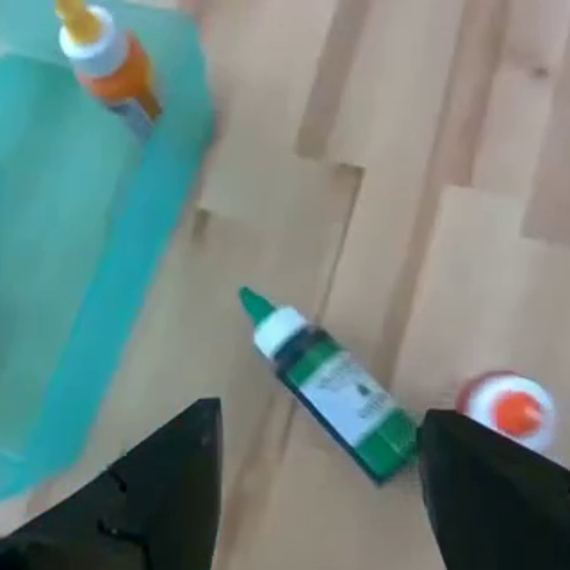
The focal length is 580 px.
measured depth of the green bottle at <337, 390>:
26.9 cm
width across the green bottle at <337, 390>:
3.1 cm
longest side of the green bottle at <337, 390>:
11.8 cm
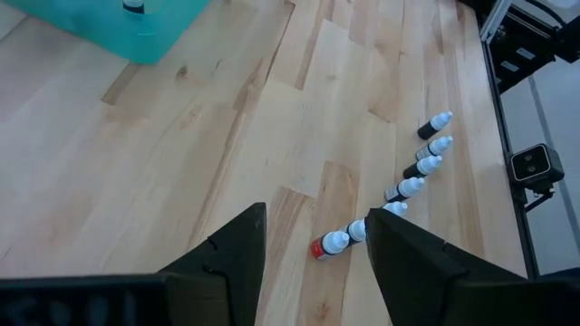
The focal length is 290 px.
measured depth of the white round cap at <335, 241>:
23.6 cm
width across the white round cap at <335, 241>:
1.9 cm
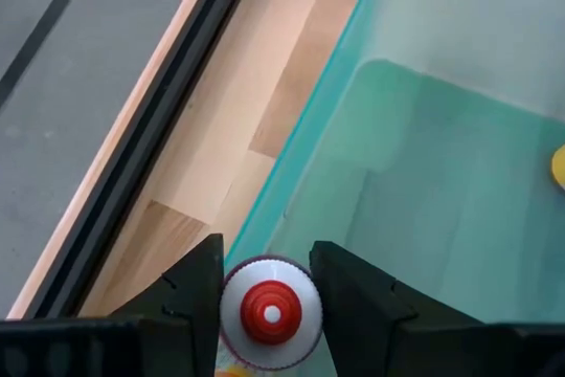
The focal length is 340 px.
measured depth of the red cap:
8.1 cm
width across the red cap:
1.5 cm
